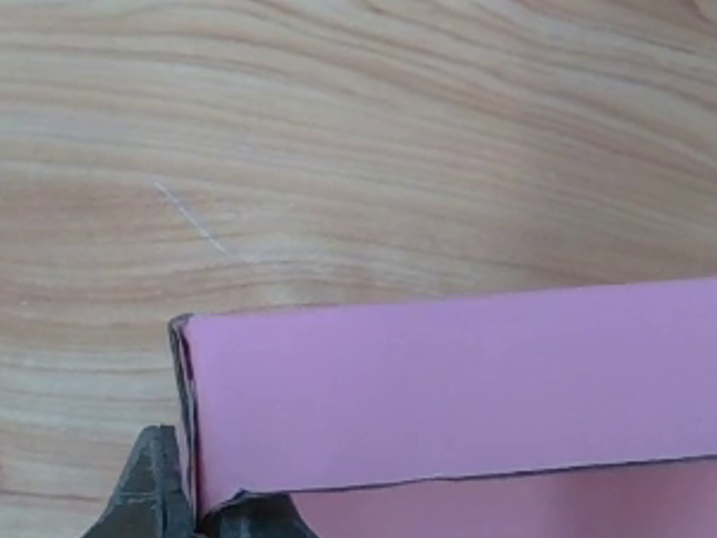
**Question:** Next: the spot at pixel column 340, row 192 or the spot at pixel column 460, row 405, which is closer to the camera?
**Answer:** the spot at pixel column 460, row 405

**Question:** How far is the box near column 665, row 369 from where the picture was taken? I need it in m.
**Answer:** 0.12 metres

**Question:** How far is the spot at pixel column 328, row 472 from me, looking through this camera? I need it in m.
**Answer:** 0.11 metres

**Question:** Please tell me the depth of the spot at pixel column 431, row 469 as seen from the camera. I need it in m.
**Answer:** 0.11 metres

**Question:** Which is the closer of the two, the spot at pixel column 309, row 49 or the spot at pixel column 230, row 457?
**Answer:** the spot at pixel column 230, row 457

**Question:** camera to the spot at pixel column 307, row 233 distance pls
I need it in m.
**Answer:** 0.21 metres

